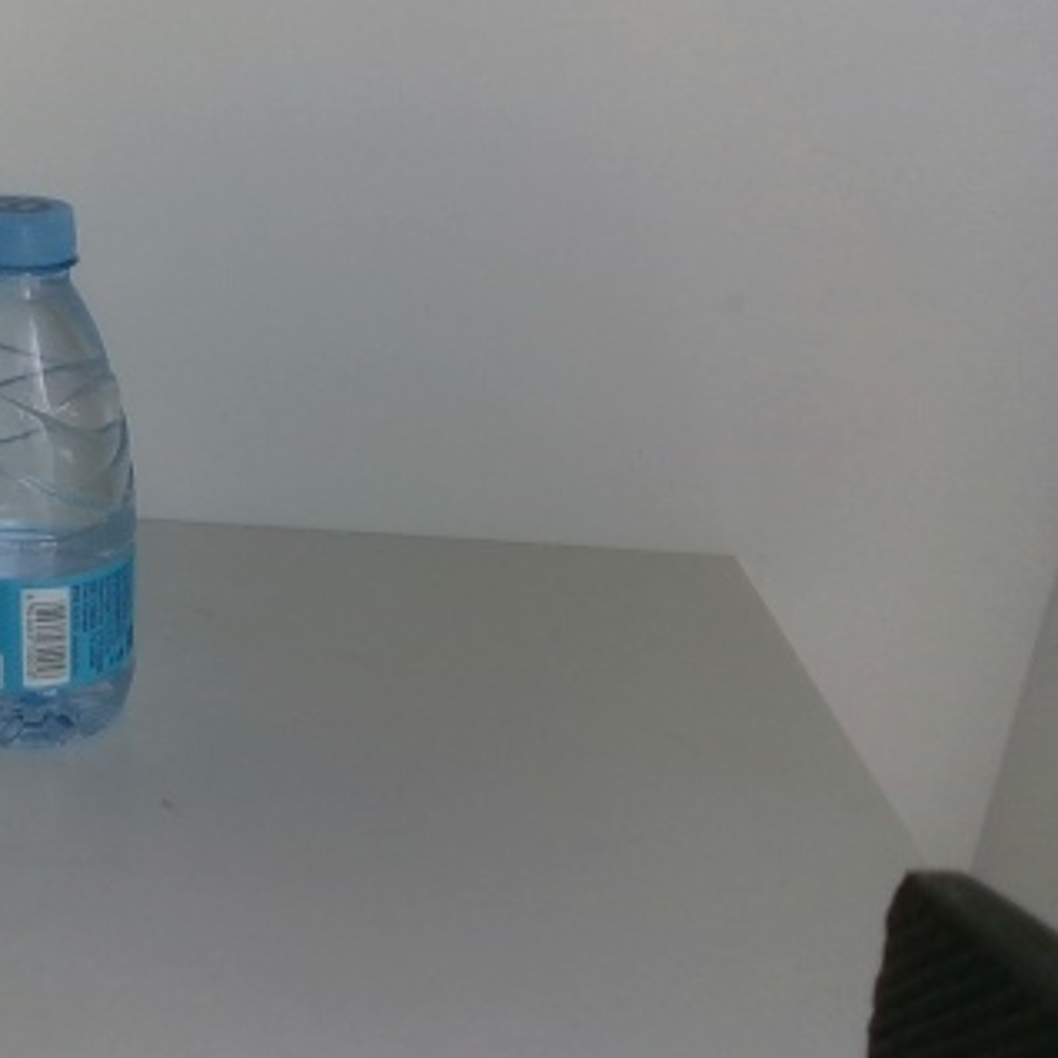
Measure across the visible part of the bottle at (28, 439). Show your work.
Real span ≈ 17.2 cm
Endpoints: (28, 197), (28, 746)
Span in pixels = 746 − 197 = 549 px
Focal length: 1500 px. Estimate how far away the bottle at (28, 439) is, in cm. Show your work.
Distance = focal length × real span ÷ span in pixels = 1500 × 17.2 ÷ 549 = 47.0 cm
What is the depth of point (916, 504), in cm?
67.2
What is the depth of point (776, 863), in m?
0.465
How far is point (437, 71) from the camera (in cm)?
58.9
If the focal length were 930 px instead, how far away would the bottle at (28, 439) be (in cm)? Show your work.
Distance = focal length × real span ÷ span in pixels = 930 × 17.2 ÷ 549 = 29.1 cm
